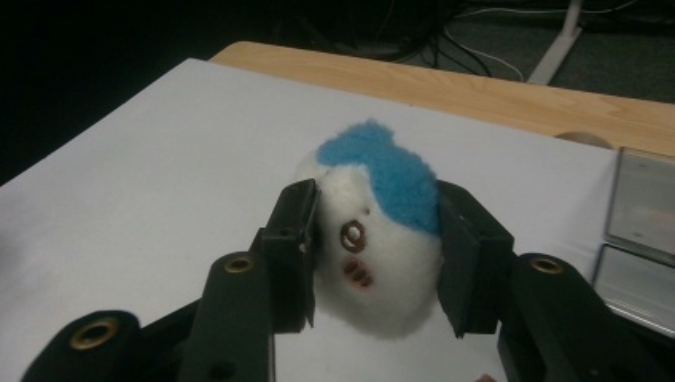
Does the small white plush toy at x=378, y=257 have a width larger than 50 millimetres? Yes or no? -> no
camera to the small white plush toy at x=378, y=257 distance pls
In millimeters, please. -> approximately 91 millimetres
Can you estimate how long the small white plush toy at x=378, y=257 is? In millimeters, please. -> approximately 64 millimetres
